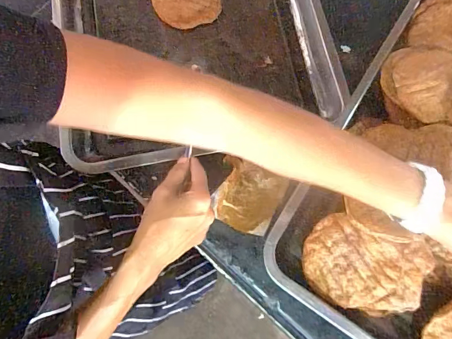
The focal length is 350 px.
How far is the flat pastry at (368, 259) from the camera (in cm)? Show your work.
Opposite edges: (303, 245), (423, 286)
True size ≈ 14.7 cm
Size in the image = √((423 − 303)² + (286 − 245)²) = 127 px
Depth = focal length × true size ÷ size in the image = 350 × 14.7 ÷ 127 = 40.5 cm
